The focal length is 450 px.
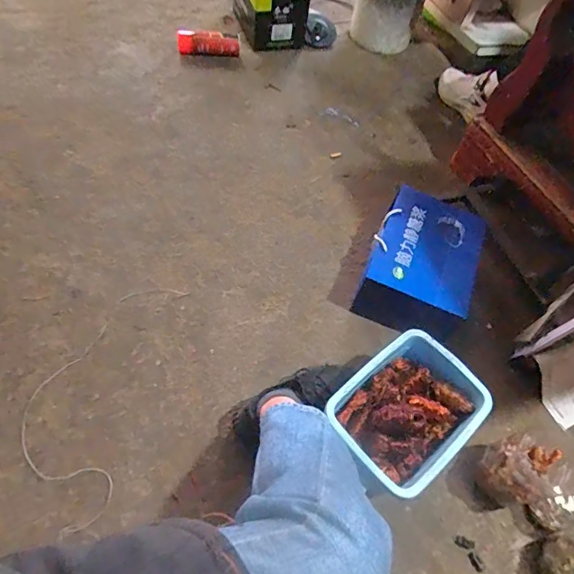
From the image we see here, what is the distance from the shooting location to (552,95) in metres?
1.15

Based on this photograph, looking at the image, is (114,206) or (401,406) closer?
(401,406)

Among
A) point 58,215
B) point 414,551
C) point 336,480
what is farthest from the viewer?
point 58,215

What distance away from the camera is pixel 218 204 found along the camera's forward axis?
1.19 m

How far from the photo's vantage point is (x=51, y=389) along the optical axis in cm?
85.1

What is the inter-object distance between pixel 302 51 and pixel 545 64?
2.838 feet

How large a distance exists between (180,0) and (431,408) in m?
1.79

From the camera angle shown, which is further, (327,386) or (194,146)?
(194,146)

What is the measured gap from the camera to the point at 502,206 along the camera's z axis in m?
1.23

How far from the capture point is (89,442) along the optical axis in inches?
32.55

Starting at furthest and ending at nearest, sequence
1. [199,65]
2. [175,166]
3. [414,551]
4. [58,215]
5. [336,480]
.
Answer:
[199,65] > [175,166] > [58,215] > [414,551] > [336,480]

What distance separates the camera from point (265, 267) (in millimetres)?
1107

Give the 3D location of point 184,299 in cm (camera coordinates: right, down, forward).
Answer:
(-22.9, 2.8, 101.3)

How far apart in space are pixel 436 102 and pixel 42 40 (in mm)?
1292

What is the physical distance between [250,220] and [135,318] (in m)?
0.39

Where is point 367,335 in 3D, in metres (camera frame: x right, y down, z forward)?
(0.182, 0.109, 1.019)

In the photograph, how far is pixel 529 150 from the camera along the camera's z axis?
3.906 feet

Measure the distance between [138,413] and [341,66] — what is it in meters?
1.37

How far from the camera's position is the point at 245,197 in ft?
3.99

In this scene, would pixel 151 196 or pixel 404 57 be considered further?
pixel 404 57

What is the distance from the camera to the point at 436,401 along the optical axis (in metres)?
0.83

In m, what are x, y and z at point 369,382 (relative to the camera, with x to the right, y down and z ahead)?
(0.152, 0.178, 0.840)

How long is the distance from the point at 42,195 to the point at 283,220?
1.927 ft
